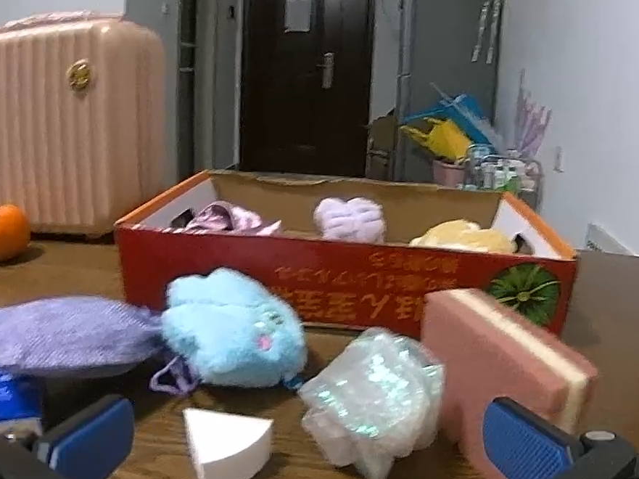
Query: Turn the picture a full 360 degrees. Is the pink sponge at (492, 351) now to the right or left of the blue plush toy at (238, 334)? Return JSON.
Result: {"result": "right"}
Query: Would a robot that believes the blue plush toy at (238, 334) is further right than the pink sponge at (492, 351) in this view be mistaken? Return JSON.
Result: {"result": "yes"}
